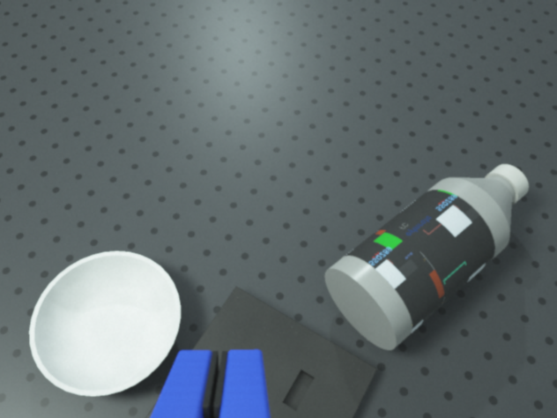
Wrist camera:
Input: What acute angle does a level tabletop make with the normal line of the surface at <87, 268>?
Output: Around 30°.
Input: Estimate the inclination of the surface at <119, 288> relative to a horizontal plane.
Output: Around 25°.
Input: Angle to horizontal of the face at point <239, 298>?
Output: Around 0°.
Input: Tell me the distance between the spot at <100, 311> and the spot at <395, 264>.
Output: Around 21.6 cm.
